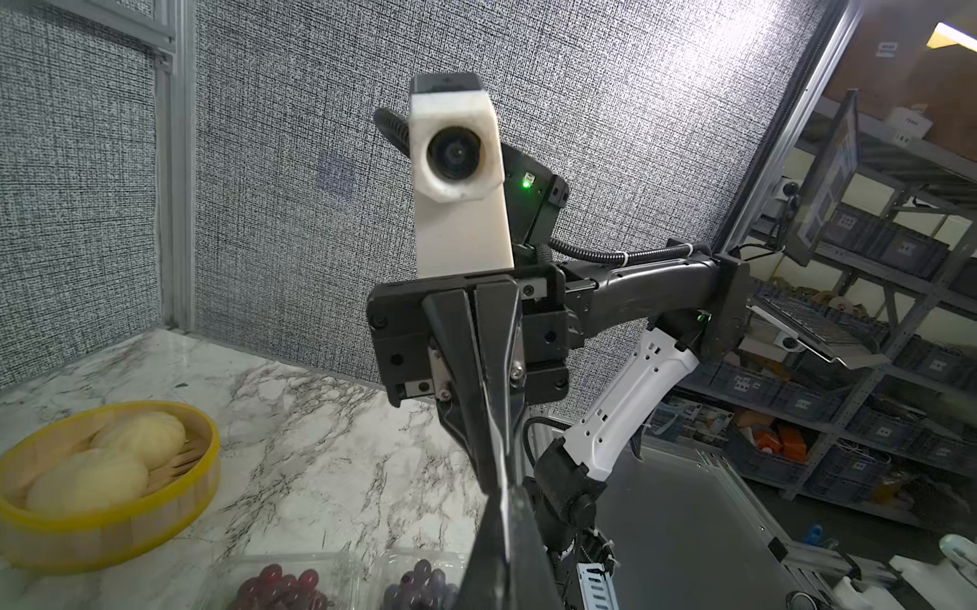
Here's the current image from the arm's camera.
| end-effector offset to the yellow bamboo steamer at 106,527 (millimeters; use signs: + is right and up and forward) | -354, -212, 129 |
